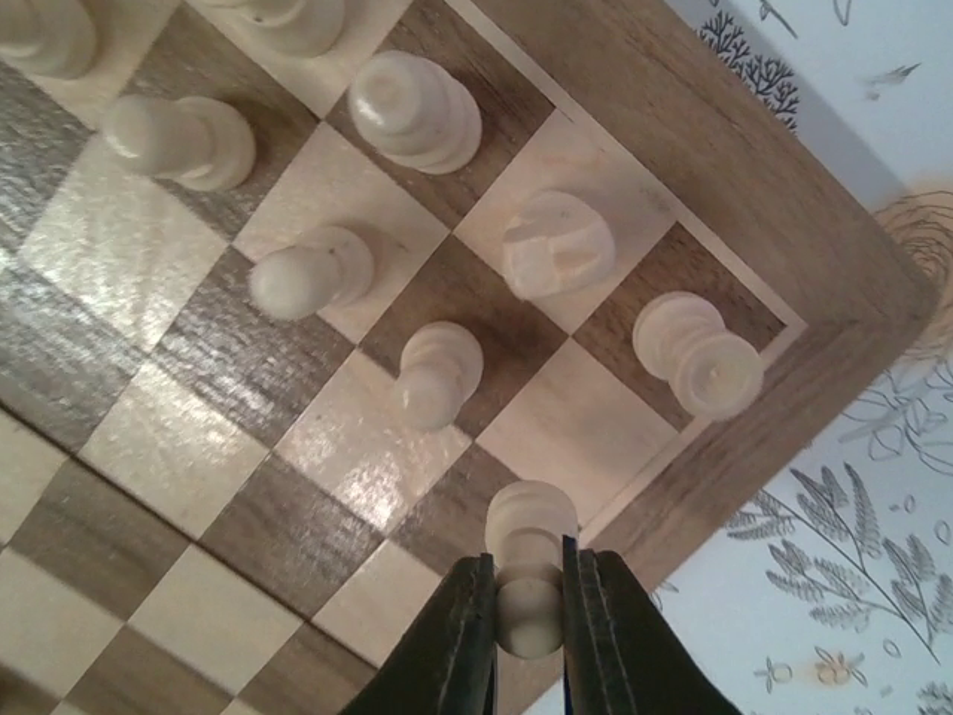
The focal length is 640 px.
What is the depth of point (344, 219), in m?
0.121
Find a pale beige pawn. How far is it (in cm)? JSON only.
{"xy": [179, 140], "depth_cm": 9.7}
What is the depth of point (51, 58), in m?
0.107
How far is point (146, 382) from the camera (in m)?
0.130
